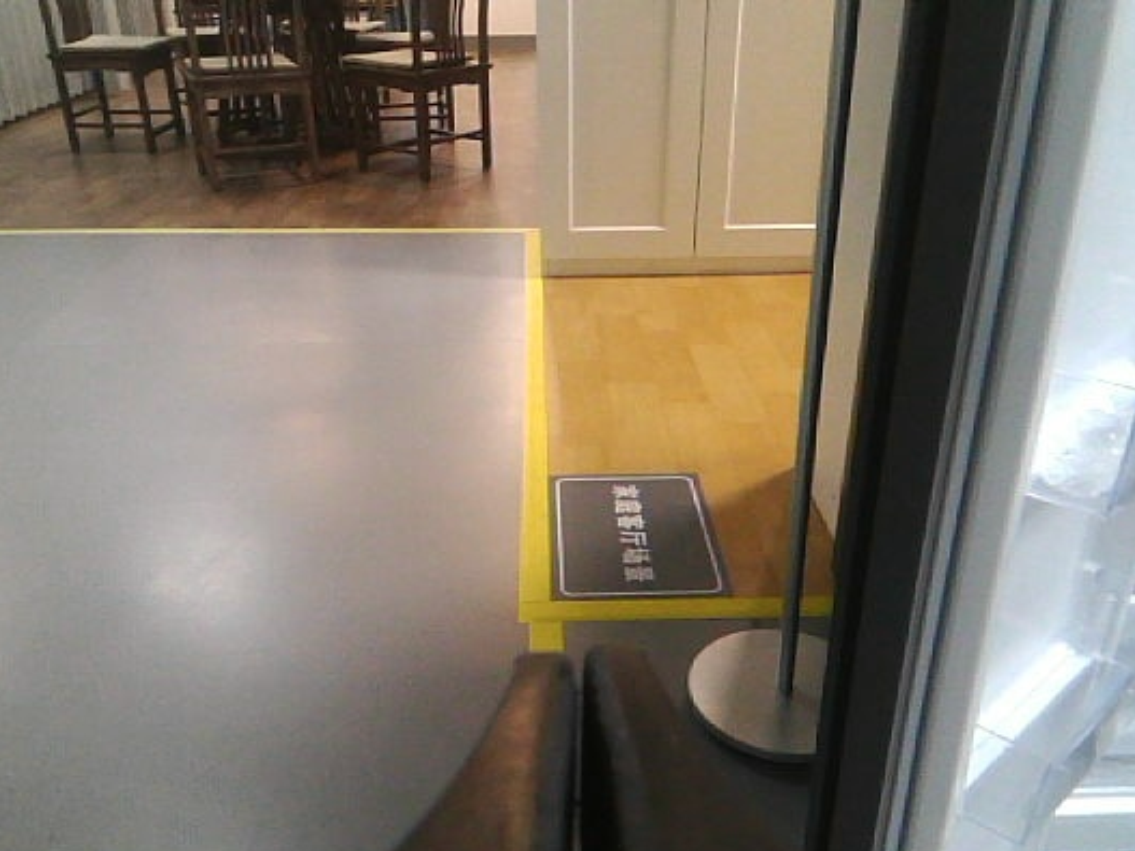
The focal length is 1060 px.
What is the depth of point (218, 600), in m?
1.789
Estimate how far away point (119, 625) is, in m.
1.729
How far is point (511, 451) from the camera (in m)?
2.272
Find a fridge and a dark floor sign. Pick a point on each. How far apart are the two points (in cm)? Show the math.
Fridge: at (1058, 668), depth ≈ 93.0 cm
Dark floor sign: at (632, 537), depth ≈ 194.3 cm
Offset across the image ≈ 32.0 cm
Depth offset = 194.3 - 93.0 = 101.3 cm
Straight-line distance = sqrt(offset across the image^2 + depth offset^2) = sqrt(32.0^2 + 101.3^2) = 106.2 cm
